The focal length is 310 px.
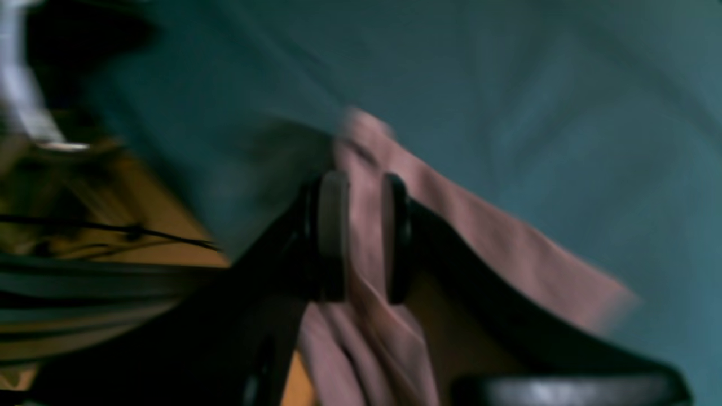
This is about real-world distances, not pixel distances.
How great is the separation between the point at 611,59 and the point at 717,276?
18.6cm

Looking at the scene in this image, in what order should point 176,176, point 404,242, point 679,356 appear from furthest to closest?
point 176,176
point 679,356
point 404,242

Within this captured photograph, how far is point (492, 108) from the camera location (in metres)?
0.263

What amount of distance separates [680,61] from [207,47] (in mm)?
425

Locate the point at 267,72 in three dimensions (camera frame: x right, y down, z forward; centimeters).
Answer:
(-9.1, -12.5, 29.5)

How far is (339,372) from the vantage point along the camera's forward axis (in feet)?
0.769

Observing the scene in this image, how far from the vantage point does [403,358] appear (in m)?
0.226

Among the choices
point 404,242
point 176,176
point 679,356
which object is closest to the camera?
point 404,242

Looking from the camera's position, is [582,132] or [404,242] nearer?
[404,242]

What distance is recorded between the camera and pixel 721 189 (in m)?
0.230

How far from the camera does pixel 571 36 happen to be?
0.267 meters

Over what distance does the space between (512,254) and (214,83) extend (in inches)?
12.14

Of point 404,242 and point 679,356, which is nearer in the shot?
point 404,242

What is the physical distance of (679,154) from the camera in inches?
9.39

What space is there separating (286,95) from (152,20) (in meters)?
0.183

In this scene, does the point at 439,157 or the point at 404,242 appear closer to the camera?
the point at 404,242

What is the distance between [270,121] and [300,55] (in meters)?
0.072

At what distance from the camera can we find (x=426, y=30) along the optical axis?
0.286m

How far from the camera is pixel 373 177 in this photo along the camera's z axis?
0.260 metres

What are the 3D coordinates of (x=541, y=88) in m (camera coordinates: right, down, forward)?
(0.152, -0.098, 0.262)

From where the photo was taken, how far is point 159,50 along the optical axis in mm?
315

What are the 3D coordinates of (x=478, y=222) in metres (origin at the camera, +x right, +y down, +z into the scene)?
(0.092, 0.015, 0.244)

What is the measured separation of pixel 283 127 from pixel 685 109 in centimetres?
33.4
